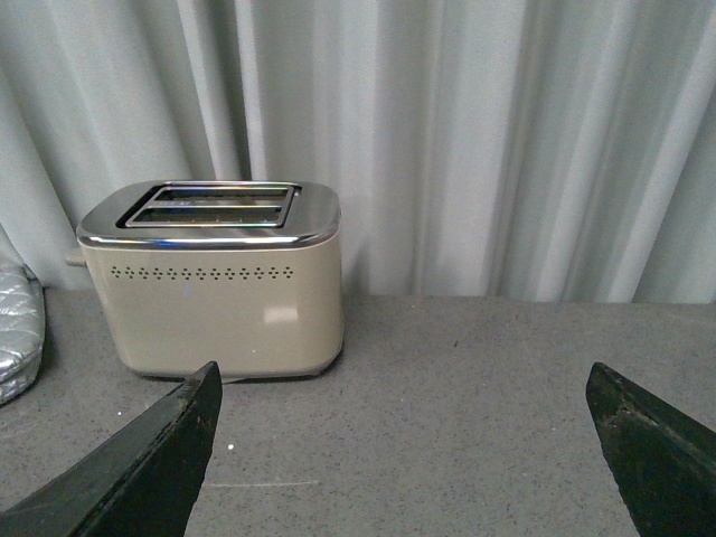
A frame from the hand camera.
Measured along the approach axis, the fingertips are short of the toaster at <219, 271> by 277 millimeters.
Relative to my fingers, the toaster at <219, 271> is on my left.
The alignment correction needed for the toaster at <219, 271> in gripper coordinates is 136 millimeters left and 131 millimeters down.
